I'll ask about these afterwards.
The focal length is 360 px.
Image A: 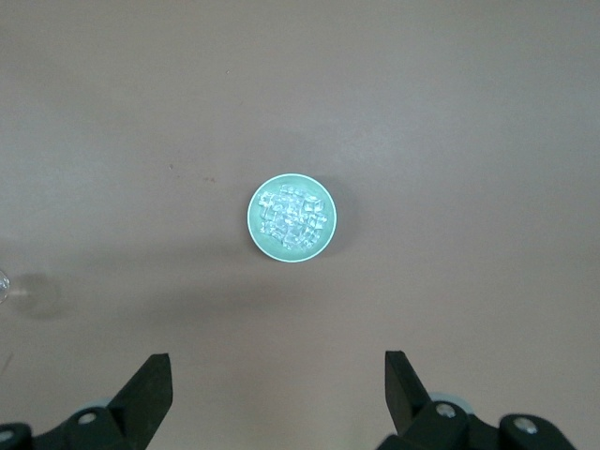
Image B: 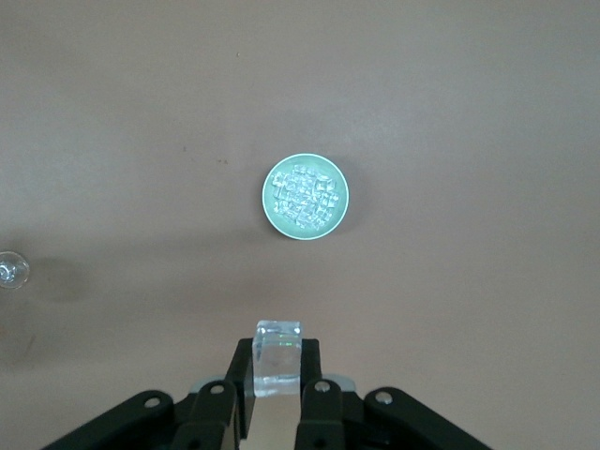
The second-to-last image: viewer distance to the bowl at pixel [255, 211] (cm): 56.6
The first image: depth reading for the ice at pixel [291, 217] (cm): 57.4
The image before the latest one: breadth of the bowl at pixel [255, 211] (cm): 13.7
